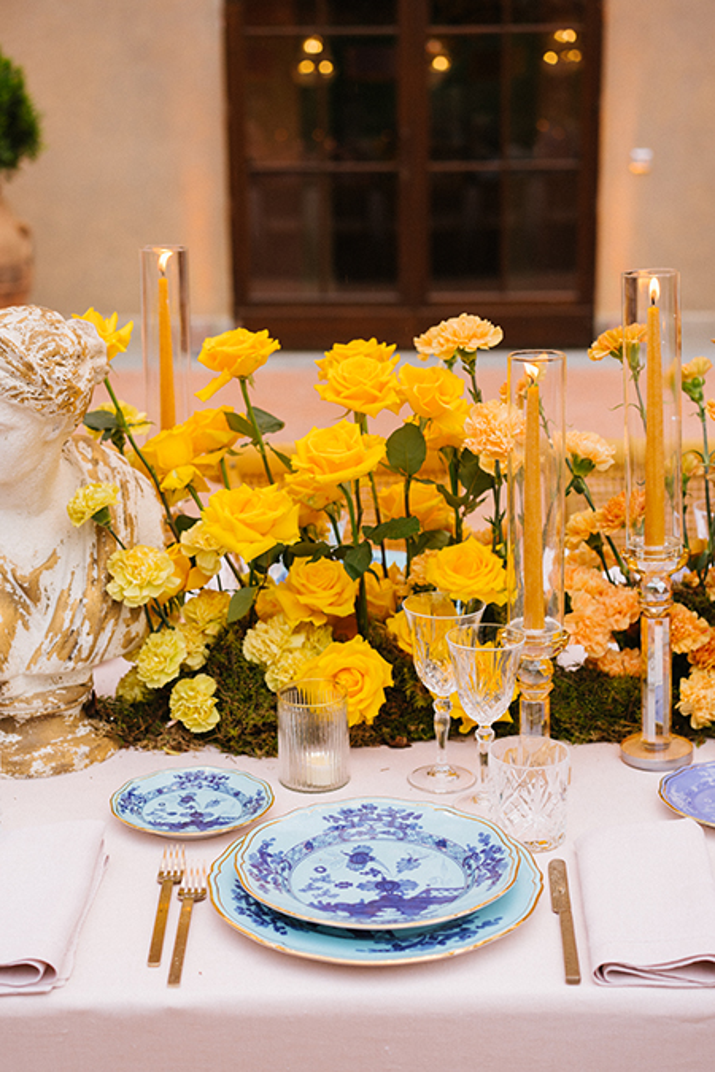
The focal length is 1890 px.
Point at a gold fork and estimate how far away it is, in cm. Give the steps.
Pixel: (188, 902)
Opposite edges: (170, 985), (200, 864)
Apparent size = √((200 − 170)² + (985 − 864)²) = 125 px
True size ≈ 11.4 cm
Distance = focal length × true size / apparent size = 1890 × 11.4 / 125 = 172.4 cm
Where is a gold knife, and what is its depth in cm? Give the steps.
Pixel: (564, 918)
Opposite edges: (555, 859), (574, 983)
Apparent size = √((574 − 555)² + (983 − 859)²) = 125 px
True size ≈ 11.3 cm
Distance = focal length × true size / apparent size = 1890 × 11.3 / 125 = 170.9 cm
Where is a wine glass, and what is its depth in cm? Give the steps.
Pixel: (437, 678)
Opposite edges: (434, 593), (442, 791)
Apparent size = √((442 − 434)² + (791 − 593)²) = 198 px
True size ≈ 20.3 cm
Distance = focal length × true size / apparent size = 1890 × 20.3 / 198 = 193.8 cm
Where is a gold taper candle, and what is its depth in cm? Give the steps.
Pixel: (653, 428)
Opposite edges: (653, 278), (653, 545)
Apparent size = 545 − 278 = 267 px
True size ≈ 27.7 cm
Distance = focal length × true size / apparent size = 1890 × 27.7 / 267 = 196.1 cm
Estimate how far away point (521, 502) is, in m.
1.851
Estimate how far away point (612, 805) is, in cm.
190.4
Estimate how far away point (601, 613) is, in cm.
201.1
